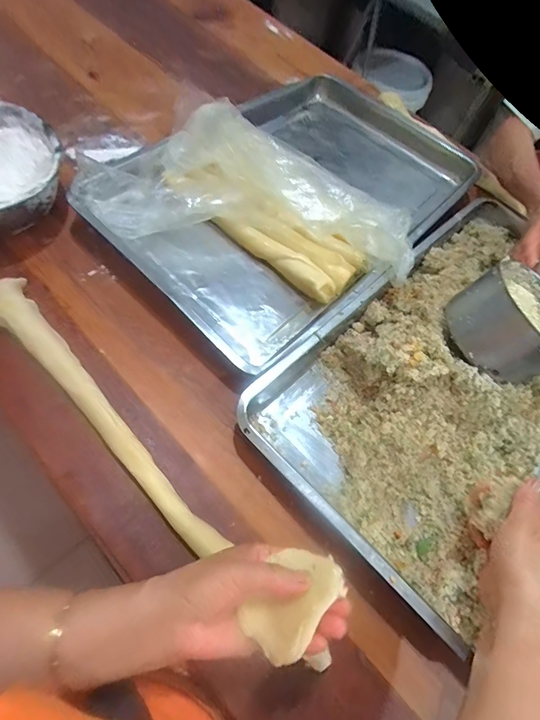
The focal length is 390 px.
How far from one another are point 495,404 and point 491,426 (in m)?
0.036

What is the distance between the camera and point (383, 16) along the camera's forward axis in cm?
132.5

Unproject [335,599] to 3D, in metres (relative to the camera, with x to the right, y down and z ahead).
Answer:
(0.049, 0.178, 0.291)

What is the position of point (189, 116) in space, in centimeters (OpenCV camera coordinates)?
(-12.0, -36.2, 58.3)

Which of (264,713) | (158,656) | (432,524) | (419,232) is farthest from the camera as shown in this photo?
(419,232)

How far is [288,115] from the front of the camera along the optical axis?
2.548 ft

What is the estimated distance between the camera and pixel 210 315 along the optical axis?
0.556 meters

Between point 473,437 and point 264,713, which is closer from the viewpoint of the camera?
point 264,713

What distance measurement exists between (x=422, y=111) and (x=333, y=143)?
105.3 centimetres

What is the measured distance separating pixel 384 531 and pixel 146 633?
9.74 inches

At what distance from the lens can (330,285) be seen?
56.1 cm

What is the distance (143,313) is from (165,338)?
0.053m

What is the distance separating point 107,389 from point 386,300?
0.391 meters

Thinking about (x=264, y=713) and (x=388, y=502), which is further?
(x=388, y=502)

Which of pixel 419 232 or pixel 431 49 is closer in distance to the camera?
pixel 419 232

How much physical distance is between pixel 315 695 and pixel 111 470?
295mm

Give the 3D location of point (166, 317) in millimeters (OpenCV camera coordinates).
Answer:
(-140, -57, 531)

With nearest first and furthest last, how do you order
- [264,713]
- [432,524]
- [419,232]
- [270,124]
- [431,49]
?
[264,713] → [432,524] → [419,232] → [270,124] → [431,49]

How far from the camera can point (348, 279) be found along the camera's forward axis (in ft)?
1.893

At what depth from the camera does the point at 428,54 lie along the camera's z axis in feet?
4.657

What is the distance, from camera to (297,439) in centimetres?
47.5

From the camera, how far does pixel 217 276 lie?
1.956ft

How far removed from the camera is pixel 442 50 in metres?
1.395
